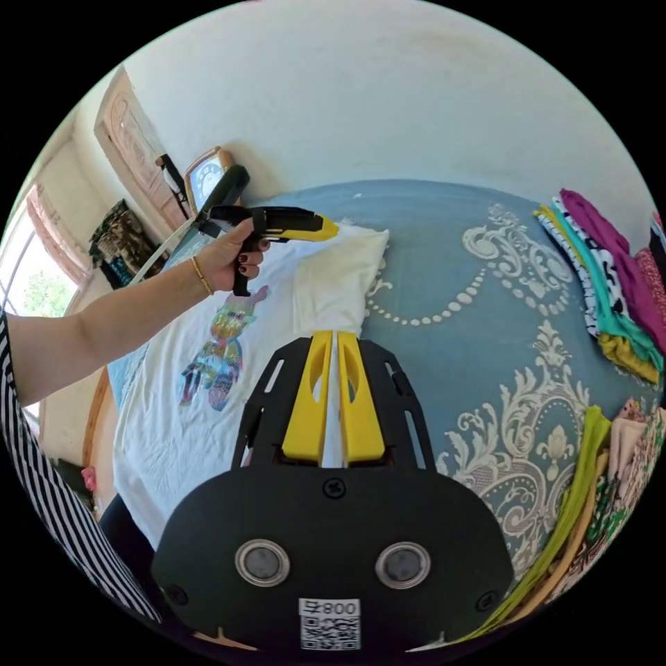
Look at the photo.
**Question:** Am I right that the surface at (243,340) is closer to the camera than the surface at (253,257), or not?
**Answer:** no

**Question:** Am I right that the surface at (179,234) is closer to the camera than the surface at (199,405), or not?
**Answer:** no

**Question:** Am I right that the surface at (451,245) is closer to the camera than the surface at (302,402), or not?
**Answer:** no

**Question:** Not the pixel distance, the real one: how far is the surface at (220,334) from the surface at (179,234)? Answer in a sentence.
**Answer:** distance from the surface at (220,334) to the surface at (179,234) is roughly 969 mm

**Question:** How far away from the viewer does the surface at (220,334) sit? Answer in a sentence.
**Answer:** The image puts the surface at (220,334) at a depth of 345 mm.

